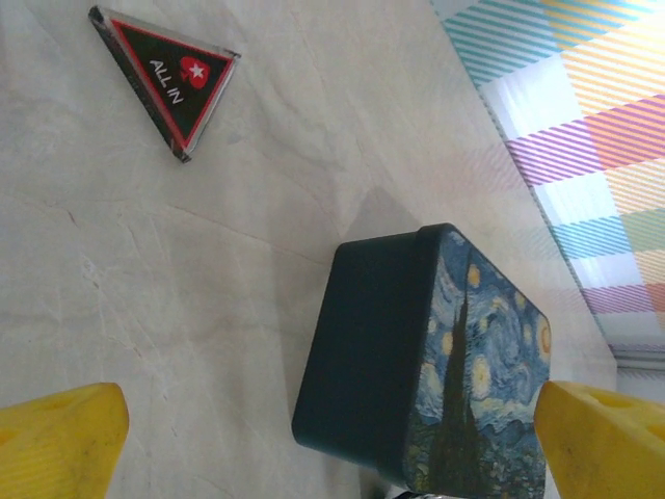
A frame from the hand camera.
distance between the point at <346, 43> and the tin at <458, 344>: 221 mm.
more distant: the point at <639, 242> or the point at <437, 438>: The point at <639, 242>.
the tin at <458, 344> depth from viewpoint: 208 mm.
range to the point at <432, 85>: 378 mm.
measured depth of the point at <316, 162>: 256 mm.
range to the point at <435, 141>: 369 mm.
Euclidean distance the point at <437, 438> to the point at <432, 85>: 310 mm.
the point at <73, 422> camera distance: 75 mm.
